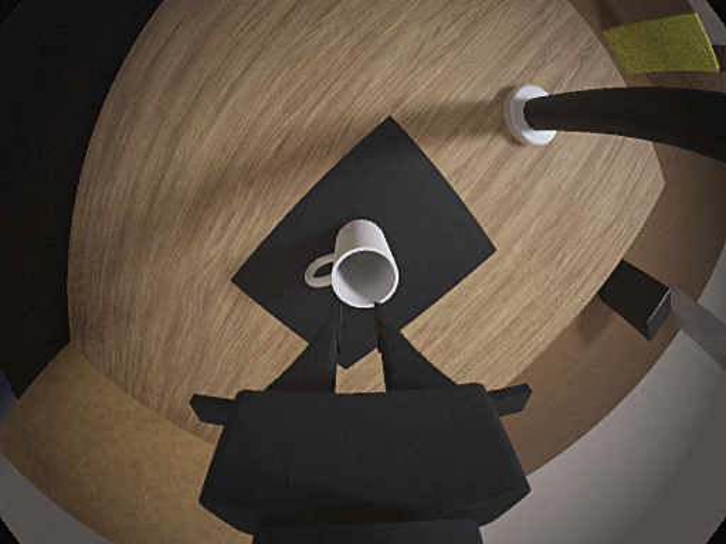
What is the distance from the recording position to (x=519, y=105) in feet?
0.898

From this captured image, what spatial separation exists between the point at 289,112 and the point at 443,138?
197mm

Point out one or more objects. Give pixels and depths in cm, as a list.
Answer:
- mug (360,267): 37.0 cm

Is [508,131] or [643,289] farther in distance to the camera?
[643,289]

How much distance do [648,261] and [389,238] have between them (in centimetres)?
249.3

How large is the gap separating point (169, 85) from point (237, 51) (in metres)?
0.112

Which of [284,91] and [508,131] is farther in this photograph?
[508,131]

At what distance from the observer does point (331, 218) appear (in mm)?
351

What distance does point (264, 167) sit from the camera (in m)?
0.317

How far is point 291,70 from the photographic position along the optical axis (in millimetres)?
266

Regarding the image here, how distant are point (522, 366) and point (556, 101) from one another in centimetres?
50.9

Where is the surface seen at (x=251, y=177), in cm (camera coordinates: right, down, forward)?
(-14.5, -12.3, 32.1)

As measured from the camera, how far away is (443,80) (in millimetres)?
279

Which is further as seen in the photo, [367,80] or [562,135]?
[562,135]

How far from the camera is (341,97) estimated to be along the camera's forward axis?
0.938 feet

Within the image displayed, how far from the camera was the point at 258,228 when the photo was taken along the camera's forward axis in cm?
35.0

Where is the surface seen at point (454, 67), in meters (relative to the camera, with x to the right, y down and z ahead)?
(0.119, -0.267, 0.271)

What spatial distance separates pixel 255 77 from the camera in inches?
10.43
